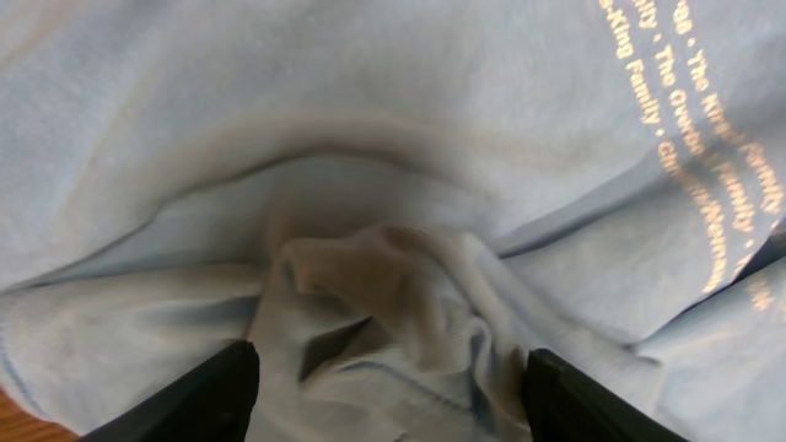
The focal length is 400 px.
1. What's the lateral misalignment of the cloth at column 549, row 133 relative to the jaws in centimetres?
Right by 5.2 cm
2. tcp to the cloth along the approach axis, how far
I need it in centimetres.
~6.0 cm
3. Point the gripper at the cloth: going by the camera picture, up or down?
Up
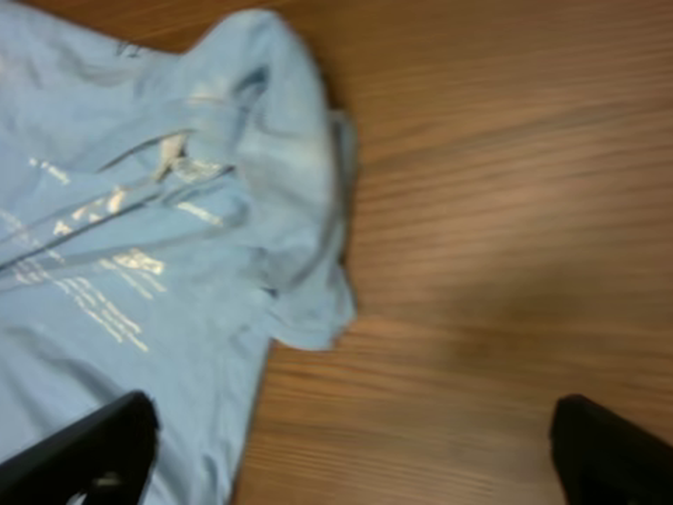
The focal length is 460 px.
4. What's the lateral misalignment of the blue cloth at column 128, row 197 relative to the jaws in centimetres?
Left by 17.8 cm
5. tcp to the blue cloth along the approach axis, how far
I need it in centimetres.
~26.7 cm
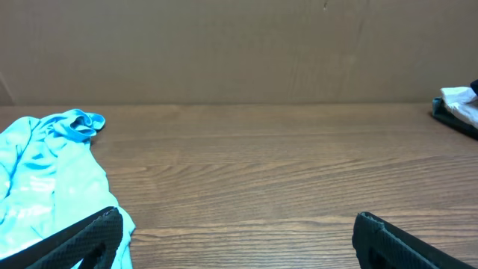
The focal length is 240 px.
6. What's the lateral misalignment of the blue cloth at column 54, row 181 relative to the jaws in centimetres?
Left by 25.9 cm
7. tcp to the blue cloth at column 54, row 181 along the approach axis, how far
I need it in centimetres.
~20.1 cm
